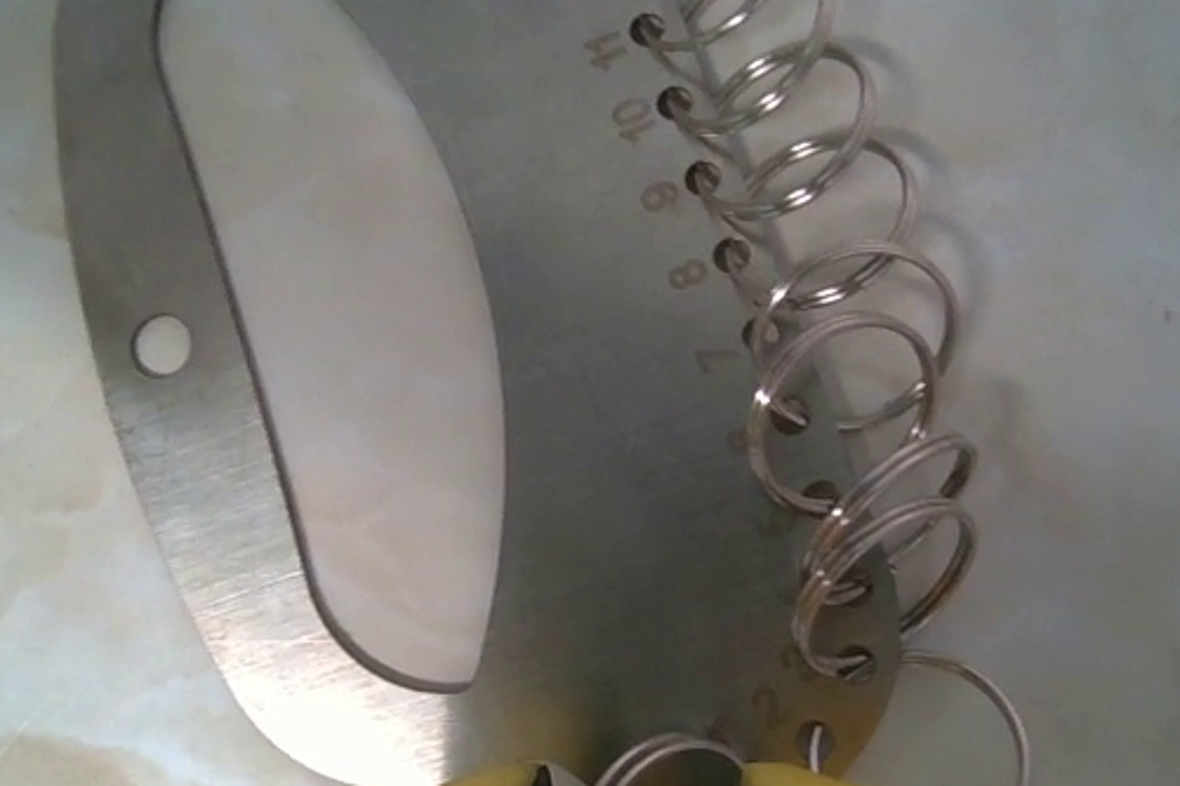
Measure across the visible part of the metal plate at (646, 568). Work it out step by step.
True size ≈ 7.7 cm
Edges: (122, 447), (708, 254)
Size in pixels = √((708 - 122)² + (447 - 254)²) = 617 px
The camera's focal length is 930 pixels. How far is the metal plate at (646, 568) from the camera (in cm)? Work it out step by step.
Depth = focal length · true size / size in pixels = 930 · 7.7 / 617 = 11.6 cm
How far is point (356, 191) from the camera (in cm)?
11.6
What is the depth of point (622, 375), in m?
0.110
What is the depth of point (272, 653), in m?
0.111
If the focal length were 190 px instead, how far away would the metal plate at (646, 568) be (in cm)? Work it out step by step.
Depth = focal length · true size / size in pixels = 190 · 7.7 / 617 = 2.4 cm
